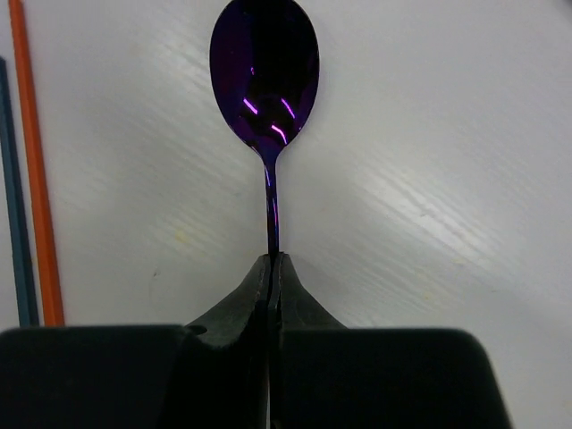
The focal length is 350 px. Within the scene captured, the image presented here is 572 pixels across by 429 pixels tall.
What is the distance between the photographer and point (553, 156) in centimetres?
15.5

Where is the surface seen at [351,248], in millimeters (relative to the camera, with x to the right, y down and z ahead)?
(29, 14, 161)

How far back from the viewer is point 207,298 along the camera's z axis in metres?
0.164

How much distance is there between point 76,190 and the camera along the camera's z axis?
0.155 meters

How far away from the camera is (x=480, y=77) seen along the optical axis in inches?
5.90

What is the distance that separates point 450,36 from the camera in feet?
0.484

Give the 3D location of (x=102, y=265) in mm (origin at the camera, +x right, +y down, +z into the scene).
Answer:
(-85, 22, 161)

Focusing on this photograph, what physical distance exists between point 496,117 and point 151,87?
0.490 feet

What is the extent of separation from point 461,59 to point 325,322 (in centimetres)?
13.1

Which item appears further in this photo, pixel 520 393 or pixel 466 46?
pixel 520 393

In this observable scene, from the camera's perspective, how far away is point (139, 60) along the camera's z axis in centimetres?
14.7

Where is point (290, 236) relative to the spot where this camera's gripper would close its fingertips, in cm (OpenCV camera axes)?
(0.6, -1.1, 1.0)

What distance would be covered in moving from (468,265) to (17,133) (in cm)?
20.9

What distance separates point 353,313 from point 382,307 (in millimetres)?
14

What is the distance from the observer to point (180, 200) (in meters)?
0.157

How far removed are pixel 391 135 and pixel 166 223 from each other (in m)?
0.106

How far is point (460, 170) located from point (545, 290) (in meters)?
0.072

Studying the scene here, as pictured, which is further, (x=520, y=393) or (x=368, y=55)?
(x=520, y=393)

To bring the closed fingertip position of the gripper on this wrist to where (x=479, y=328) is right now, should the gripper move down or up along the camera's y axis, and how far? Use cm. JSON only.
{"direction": "down", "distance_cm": 3.4}

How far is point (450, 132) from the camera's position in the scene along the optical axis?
0.153 meters

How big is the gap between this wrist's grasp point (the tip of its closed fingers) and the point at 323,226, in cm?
2.8

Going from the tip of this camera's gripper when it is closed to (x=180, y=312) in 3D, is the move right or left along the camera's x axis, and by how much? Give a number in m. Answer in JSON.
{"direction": "left", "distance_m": 0.045}

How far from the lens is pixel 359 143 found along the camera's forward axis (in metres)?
0.154

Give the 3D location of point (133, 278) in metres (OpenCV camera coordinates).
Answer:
(-0.071, 0.028, 0.162)
